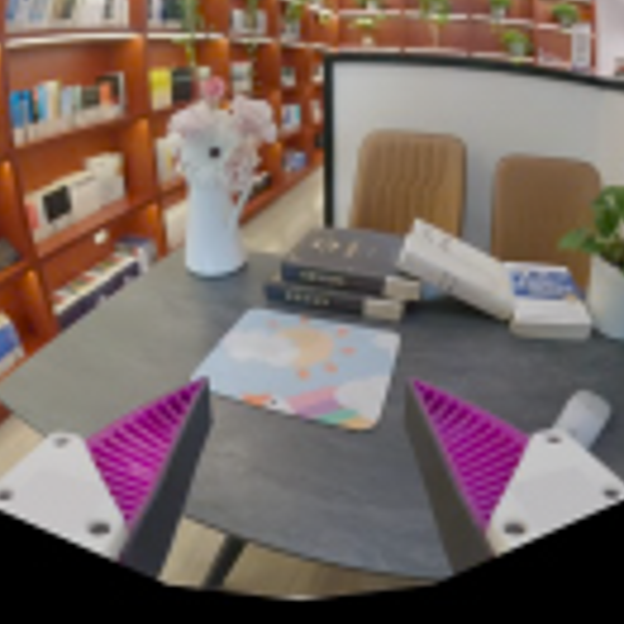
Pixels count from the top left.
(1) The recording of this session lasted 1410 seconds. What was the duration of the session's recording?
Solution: 1410 seconds
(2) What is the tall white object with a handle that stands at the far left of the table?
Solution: A pitcher-style vase of flowers
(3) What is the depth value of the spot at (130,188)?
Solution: 2019mm
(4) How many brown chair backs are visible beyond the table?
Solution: Two
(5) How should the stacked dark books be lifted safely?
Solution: One at a time, gripped firmly
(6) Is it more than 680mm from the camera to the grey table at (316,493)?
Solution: no
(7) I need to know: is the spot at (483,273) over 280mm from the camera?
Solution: yes
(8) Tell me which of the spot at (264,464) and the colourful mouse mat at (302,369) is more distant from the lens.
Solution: the colourful mouse mat at (302,369)
